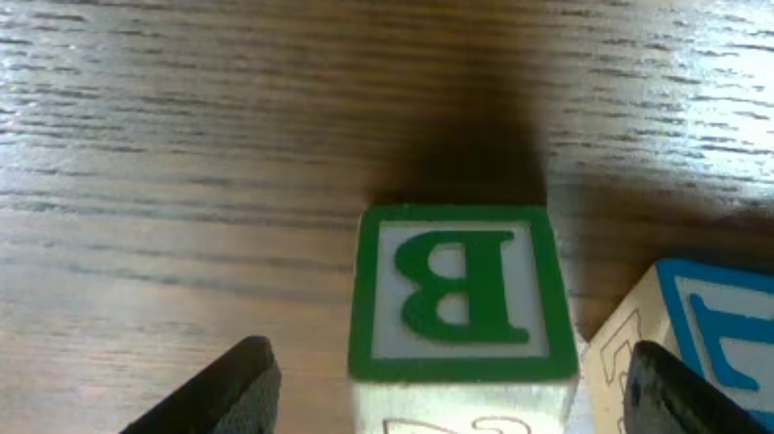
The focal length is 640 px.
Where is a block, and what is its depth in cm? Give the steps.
Location: (464, 364)
Edge pixels: (350, 342), (573, 342)
Size in the image = 573 - 350 = 223 px
Real size ≈ 2.9 cm
Distance = focal length · real size / size in the image = 640 · 2.9 / 223 = 8.3 cm
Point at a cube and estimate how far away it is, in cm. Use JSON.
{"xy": [730, 317], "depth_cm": 10.3}
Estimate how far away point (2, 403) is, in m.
0.142
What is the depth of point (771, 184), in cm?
9.8
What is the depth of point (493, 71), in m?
0.083
